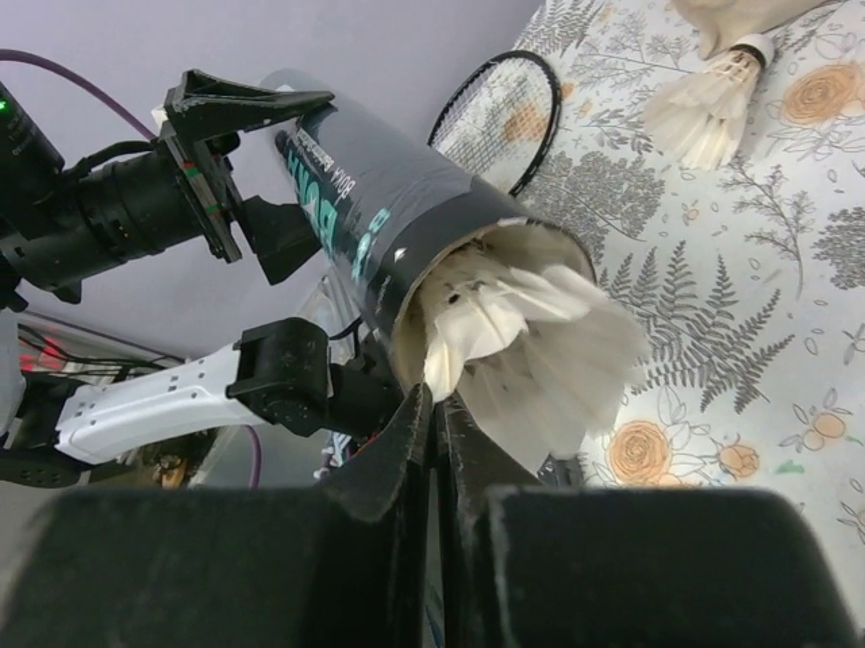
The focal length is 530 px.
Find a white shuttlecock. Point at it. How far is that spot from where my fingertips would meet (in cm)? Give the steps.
Where the fingertips would meet: at (431, 398), depth ≈ 14.9 cm
White shuttlecock: at (695, 118), depth ≈ 32.2 cm
Forward = object depth − fingertip depth = 32.2 − 14.9 = 17.3 cm
Right of the fingertips ≈ 16.0 cm
Down from the fingertips ≈ -15.0 cm
Straight-line distance = √(forward² + right² + down²) = √(17.3² + 16.0² + (-15.0)²) = 27.9 cm
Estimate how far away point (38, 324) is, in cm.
66.7
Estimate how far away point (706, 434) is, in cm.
28.9
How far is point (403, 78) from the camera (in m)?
0.65
